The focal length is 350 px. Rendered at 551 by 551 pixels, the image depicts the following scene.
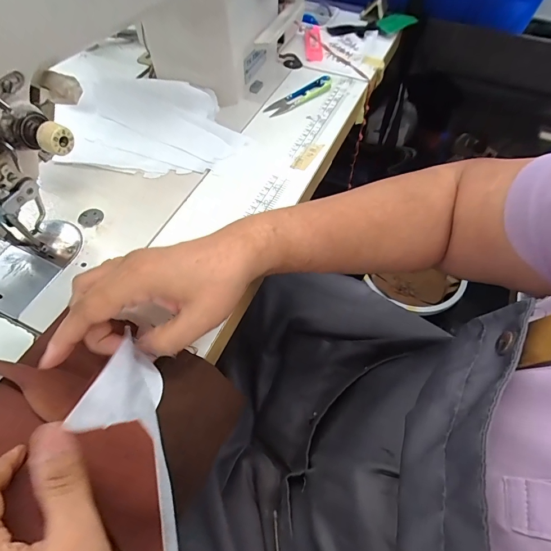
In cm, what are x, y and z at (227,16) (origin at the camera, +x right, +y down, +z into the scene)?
(-5.0, -27.4, 37.2)

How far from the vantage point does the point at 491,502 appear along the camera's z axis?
16.7 centimetres

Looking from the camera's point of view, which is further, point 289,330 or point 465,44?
point 465,44

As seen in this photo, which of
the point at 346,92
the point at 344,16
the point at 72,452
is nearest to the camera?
the point at 72,452

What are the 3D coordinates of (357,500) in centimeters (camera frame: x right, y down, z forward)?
(6.1, 16.6, 26.0)

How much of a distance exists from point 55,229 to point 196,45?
249 millimetres

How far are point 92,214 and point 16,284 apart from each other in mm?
94

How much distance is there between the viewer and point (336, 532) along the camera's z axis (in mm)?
256

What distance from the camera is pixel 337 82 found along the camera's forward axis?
482 mm

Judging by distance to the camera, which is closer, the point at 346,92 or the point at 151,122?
the point at 151,122

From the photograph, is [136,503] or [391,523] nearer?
[136,503]

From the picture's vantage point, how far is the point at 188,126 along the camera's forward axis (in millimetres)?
419

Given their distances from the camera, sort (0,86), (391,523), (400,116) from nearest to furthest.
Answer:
1. (0,86)
2. (391,523)
3. (400,116)

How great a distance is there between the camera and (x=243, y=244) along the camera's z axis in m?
0.256

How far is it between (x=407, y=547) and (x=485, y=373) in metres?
0.102

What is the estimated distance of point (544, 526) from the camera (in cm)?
15.0

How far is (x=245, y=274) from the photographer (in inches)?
10.06

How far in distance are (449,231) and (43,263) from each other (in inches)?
14.52

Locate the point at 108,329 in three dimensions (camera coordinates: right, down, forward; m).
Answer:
(-0.121, 0.039, 0.255)

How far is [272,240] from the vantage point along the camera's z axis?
0.264 metres

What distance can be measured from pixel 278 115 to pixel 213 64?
94 millimetres

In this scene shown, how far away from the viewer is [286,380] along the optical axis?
0.490 m

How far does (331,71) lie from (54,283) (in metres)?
0.442
